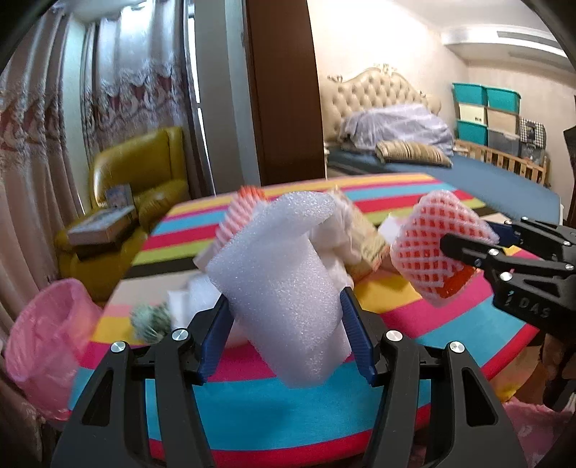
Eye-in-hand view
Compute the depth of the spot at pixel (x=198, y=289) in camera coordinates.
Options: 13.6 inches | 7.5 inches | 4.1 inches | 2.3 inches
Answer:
7.5 inches
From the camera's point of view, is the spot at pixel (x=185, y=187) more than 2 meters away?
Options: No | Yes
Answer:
No
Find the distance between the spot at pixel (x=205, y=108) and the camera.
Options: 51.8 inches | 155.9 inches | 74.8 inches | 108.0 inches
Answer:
51.8 inches
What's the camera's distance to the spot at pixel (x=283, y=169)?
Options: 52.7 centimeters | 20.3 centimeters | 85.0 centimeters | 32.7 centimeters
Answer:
85.0 centimeters
